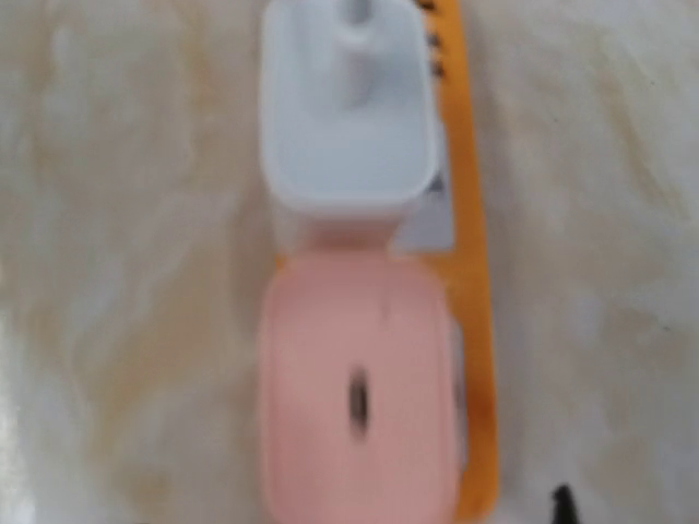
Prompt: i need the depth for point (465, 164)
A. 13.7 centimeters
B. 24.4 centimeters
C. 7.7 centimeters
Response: A

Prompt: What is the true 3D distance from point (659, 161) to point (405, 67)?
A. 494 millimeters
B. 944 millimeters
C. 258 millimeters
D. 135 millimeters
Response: D

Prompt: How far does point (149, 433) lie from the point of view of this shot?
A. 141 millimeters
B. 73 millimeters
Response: A

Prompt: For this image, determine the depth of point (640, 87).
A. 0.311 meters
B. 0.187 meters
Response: B

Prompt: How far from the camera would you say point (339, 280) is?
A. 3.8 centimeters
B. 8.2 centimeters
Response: B

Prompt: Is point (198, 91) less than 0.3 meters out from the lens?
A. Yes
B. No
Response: A

